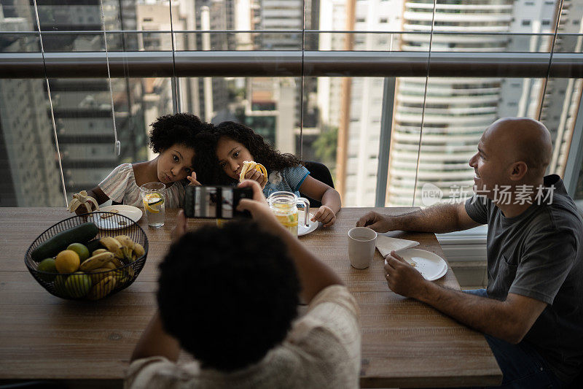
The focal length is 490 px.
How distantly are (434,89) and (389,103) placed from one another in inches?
9.8

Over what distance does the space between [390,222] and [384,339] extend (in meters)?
0.61

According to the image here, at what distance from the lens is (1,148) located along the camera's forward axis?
2.67 meters

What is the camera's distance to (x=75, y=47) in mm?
2543

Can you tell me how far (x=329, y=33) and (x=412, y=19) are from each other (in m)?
0.44

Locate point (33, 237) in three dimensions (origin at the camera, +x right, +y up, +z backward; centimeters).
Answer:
(-87, -15, -166)

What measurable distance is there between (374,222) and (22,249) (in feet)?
3.86

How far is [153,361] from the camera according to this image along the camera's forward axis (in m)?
0.90

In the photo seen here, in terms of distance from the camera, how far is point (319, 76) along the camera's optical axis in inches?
103

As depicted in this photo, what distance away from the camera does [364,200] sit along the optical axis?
2.98 meters

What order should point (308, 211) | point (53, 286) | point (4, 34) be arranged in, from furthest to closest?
1. point (4, 34)
2. point (308, 211)
3. point (53, 286)

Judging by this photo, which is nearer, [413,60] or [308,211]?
[308,211]

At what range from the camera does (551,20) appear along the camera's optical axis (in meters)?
2.60

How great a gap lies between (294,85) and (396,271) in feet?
4.96

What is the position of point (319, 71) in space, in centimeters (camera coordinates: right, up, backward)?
(15, 65, -259)

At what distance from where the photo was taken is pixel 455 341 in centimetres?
120

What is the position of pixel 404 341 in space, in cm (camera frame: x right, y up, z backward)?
(27, -36, -119)

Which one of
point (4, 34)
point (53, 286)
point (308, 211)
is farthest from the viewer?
point (4, 34)

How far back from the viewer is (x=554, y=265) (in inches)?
53.7

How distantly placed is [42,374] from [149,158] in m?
1.83

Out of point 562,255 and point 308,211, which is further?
point 308,211

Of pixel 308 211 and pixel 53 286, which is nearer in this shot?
pixel 53 286

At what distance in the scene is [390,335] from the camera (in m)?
1.21
